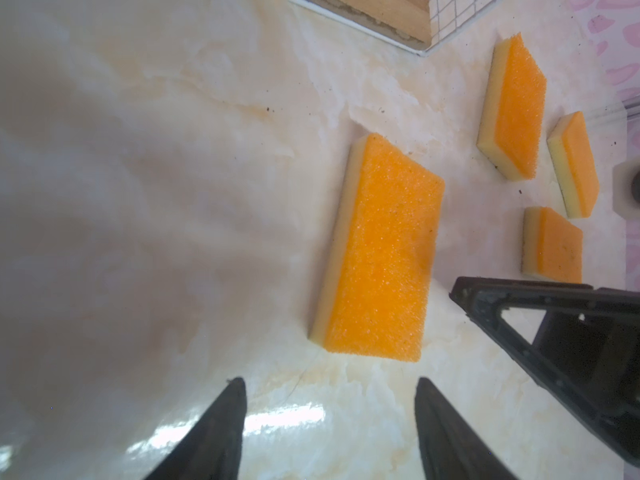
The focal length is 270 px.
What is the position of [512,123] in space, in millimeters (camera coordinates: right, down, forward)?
(179, -102, 244)

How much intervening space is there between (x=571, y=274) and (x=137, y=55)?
1.425 feet

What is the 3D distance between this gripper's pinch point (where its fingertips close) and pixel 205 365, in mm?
61

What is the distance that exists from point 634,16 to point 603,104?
0.402 ft

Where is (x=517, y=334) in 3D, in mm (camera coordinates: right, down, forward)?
(97, 43, 129)

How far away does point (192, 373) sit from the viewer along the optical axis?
0.121 meters

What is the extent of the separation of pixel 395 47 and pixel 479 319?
181 millimetres

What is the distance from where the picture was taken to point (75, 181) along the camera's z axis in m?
0.103

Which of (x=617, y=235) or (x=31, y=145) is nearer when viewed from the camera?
(x=31, y=145)

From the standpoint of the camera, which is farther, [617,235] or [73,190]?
[617,235]

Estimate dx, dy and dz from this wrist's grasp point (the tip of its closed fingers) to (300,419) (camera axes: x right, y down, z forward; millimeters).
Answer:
(-13, 40, 52)

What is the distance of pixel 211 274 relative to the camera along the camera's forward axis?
0.413 ft

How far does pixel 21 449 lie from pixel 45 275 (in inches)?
2.16

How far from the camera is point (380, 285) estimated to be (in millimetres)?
152

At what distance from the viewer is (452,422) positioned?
0.229ft

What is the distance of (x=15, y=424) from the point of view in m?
0.093

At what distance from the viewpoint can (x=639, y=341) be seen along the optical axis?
112 mm

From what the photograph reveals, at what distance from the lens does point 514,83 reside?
24.8 centimetres

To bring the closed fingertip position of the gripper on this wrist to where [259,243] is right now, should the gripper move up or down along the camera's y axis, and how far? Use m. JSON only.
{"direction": "up", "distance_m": 0.049}

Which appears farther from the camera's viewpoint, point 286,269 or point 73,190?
point 286,269

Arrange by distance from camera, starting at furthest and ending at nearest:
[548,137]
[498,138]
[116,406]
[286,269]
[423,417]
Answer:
[548,137] > [498,138] > [286,269] > [116,406] > [423,417]

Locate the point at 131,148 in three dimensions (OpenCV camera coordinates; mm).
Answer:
(-76, -35, 112)

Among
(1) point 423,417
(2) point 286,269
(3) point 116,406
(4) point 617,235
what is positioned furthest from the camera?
(4) point 617,235

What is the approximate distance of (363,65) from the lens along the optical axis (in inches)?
6.98

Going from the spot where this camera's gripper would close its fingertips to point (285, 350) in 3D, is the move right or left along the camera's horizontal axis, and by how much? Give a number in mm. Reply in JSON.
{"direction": "left", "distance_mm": 20}

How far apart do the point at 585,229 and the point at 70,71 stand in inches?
23.14

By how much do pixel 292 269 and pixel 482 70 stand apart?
266 mm
